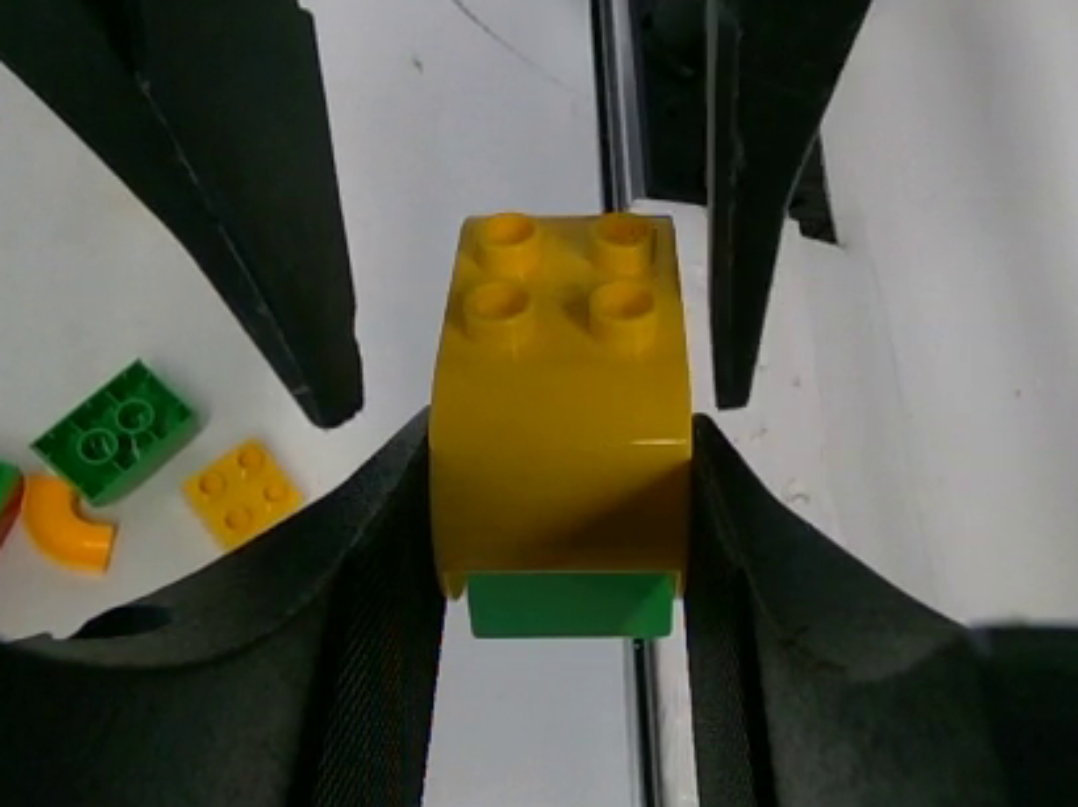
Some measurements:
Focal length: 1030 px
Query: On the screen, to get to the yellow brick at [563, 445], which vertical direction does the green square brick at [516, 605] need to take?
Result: Up.
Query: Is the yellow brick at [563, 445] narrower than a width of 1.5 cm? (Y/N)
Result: N.
